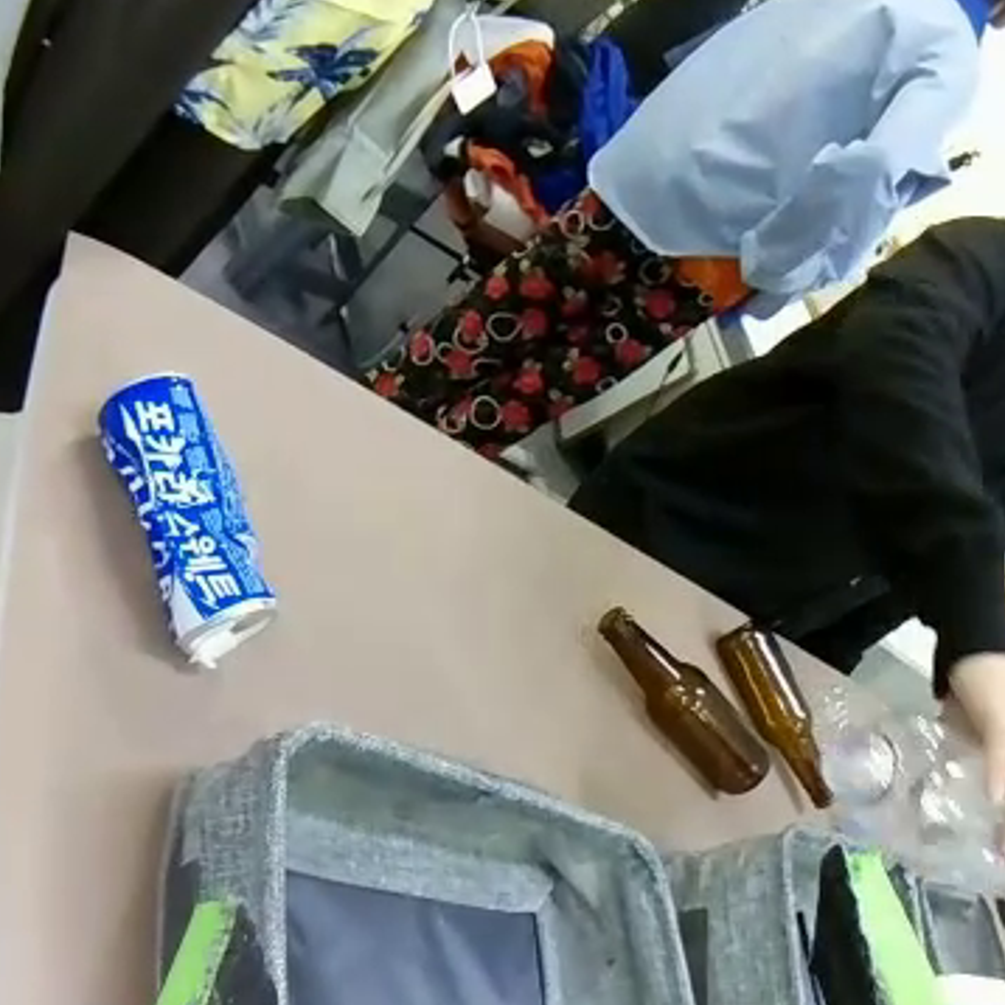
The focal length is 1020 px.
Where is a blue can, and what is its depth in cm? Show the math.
Pixel: (161, 444)
Edges: (140, 379), (236, 643)
Size in the image = sqrt((236 - 140)**2 + (643 - 379)**2) = 281 px
Actual size ~ 13.6 cm
Distance from the camera = focal length * actual size / size in the image = 1020 * 13.6 / 281 = 49.4 cm
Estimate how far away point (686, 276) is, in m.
1.49
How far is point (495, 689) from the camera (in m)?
0.65
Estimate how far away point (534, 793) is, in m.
0.49
